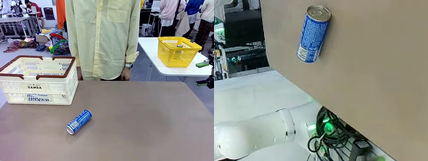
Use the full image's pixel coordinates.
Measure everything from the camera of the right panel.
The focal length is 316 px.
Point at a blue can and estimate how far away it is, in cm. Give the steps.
Pixel: (313, 34)
Opposite edges: (304, 62), (321, 6)
Size in the image = √((321 - 304)² + (62 - 6)²) = 59 px
Physical size ≈ 13.5 cm
Distance = focal length · physical size / size in the image = 316 · 13.5 / 59 = 72.3 cm
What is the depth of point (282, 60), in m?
1.008
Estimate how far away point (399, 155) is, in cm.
51.1
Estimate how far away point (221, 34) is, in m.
2.935
